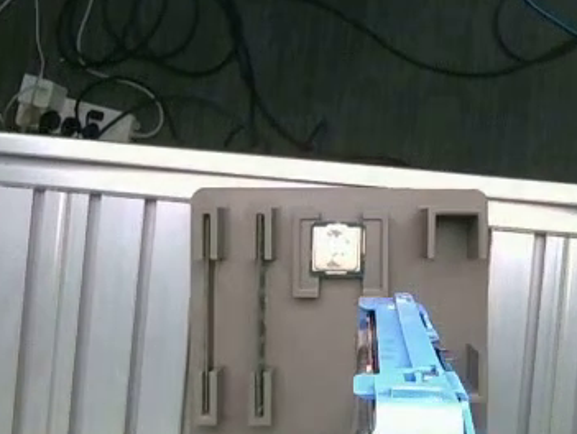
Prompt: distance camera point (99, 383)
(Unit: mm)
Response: 472

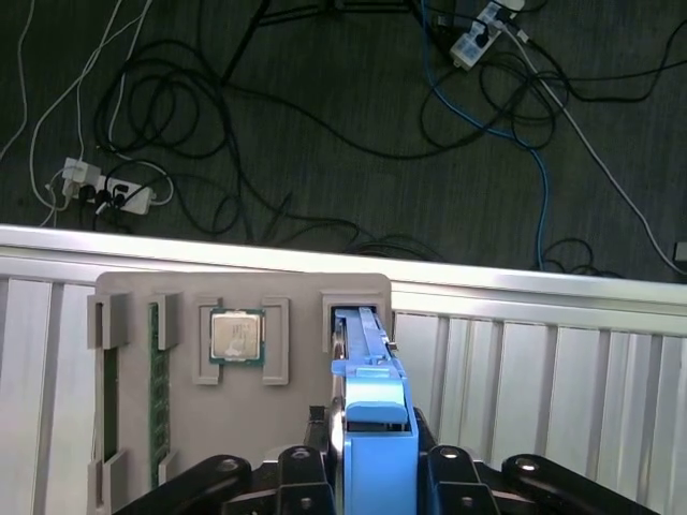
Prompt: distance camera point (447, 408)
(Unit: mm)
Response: 303

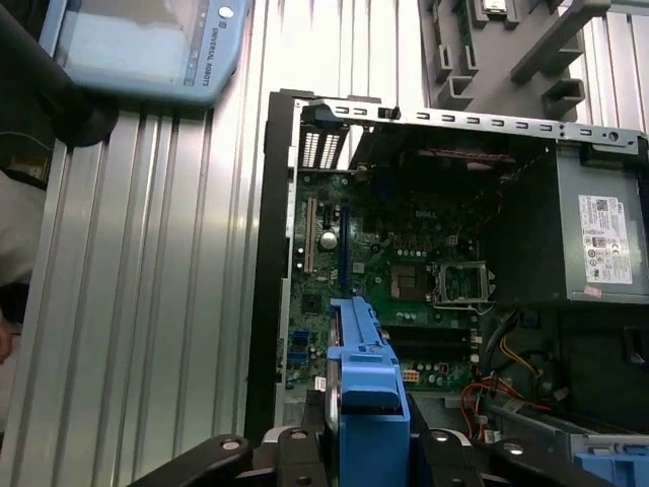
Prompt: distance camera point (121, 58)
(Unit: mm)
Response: 469

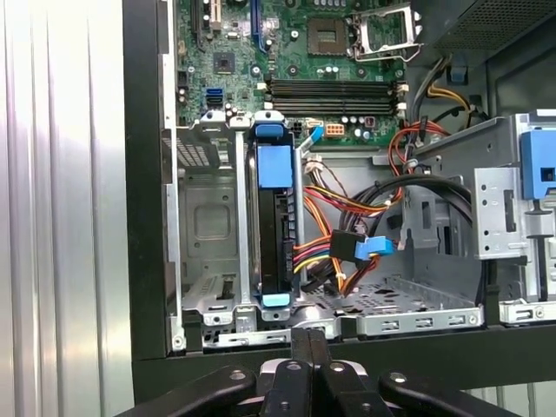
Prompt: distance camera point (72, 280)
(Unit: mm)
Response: 355

